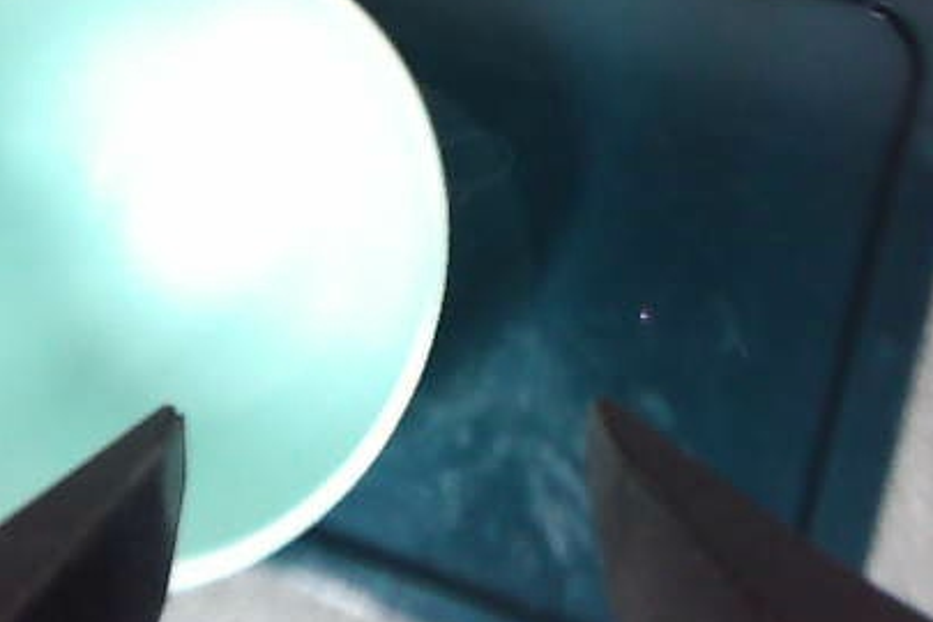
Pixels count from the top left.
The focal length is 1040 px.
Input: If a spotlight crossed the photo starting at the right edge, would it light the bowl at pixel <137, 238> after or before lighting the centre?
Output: after
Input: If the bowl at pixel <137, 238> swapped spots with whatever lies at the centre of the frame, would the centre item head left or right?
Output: left
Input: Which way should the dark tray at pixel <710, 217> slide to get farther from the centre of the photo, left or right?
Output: right
